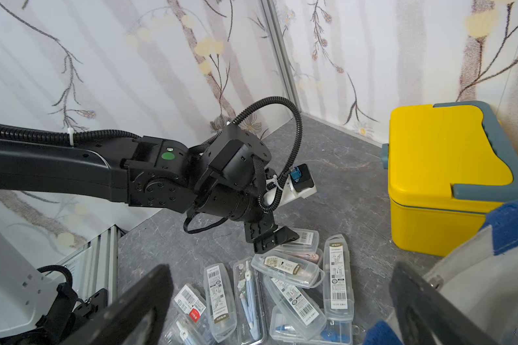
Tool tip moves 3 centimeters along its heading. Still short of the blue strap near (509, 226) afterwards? Yep.
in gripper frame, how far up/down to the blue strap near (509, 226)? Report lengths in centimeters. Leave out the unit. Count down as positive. 3
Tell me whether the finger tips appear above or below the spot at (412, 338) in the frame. Above.
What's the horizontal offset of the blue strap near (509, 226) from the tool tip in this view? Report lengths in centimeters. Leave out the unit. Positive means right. 18
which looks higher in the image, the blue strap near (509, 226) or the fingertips The blue strap near (509, 226).
